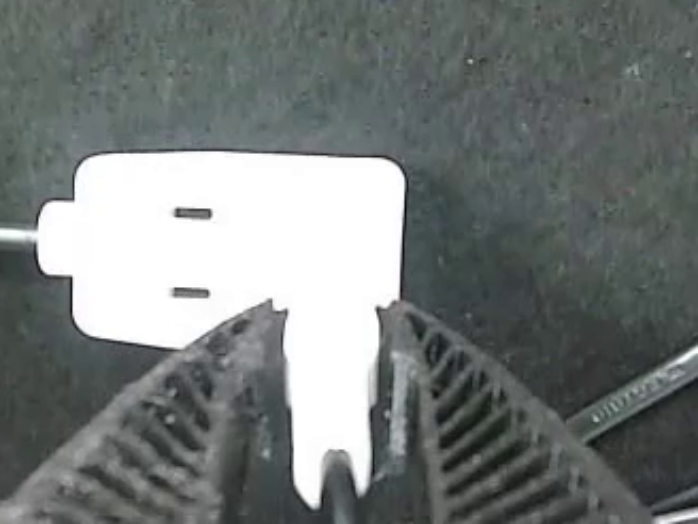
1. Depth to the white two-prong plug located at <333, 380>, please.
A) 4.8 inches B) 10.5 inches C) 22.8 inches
A)
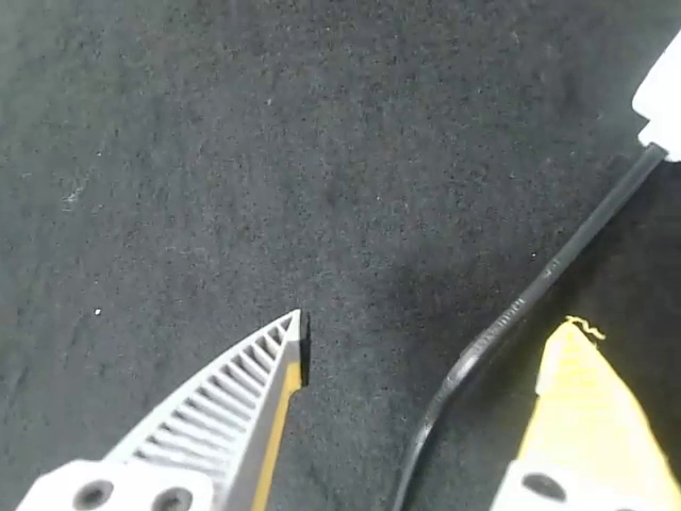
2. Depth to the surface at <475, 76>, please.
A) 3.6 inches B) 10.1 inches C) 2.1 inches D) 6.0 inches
D)
